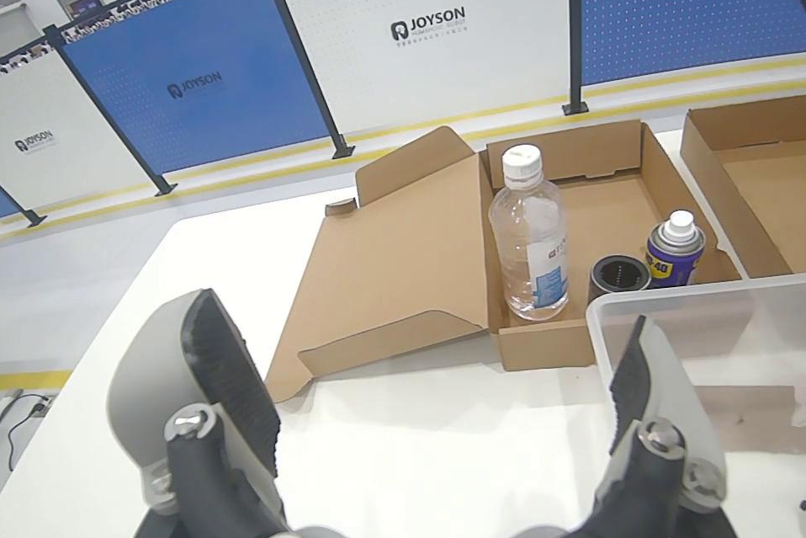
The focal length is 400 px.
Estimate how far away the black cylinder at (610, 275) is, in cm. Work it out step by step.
Real size ≈ 5.3 cm
Endpoints: (590, 280), (647, 267)
Apparent size = √((647 − 590)² + (280 − 267)²) = 58 px
Depth = focal length × real size ÷ apparent size = 400 × 5.3 ÷ 58 = 36.6 cm
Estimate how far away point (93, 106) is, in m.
2.646
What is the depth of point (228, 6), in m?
2.124
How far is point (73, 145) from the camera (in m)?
2.899
